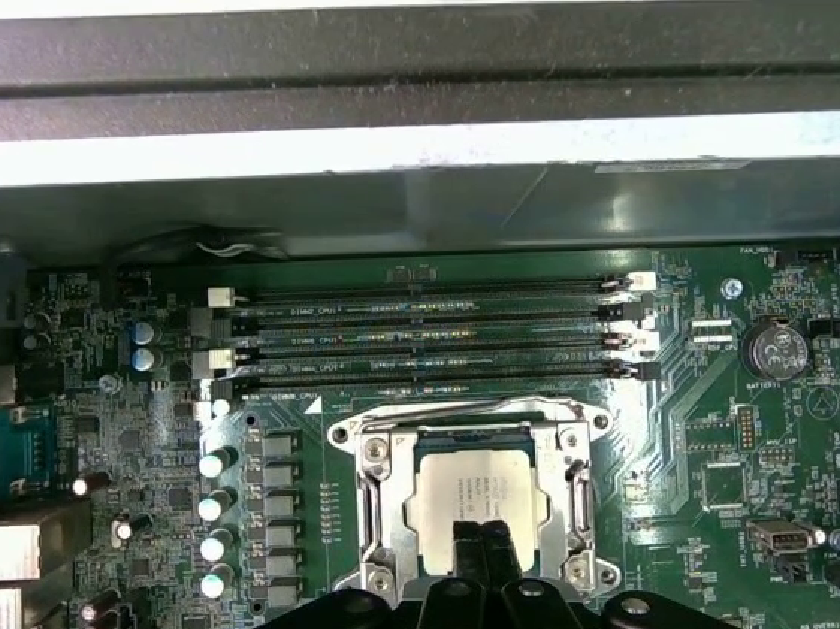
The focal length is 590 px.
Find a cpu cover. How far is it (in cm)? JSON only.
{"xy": [369, 493], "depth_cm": 20.7}
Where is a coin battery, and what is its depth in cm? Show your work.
Location: (776, 348)
Edges: (742, 350), (807, 350)
Size in the image = 807 − 742 = 65 px
Actual size ≈ 2.3 cm
Distance from the camera = focal length × actual size / size in the image = 590 × 2.3 / 65 = 20.9 cm
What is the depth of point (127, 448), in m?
0.21
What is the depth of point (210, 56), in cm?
6.5
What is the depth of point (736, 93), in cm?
6.8
